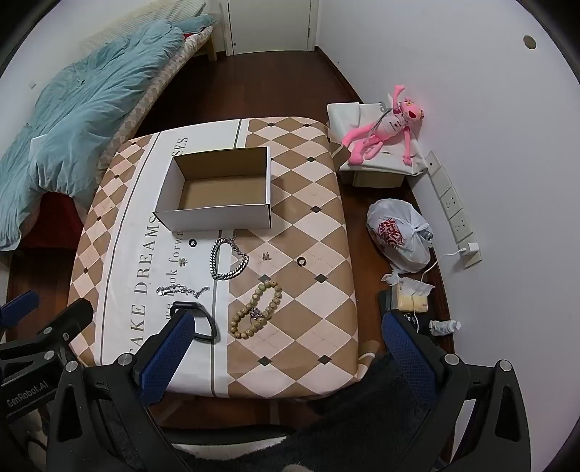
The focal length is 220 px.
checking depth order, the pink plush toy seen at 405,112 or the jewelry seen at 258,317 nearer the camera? The jewelry.
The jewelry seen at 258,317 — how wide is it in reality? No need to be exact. ~4 cm.
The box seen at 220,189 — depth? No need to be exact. ~39 cm.
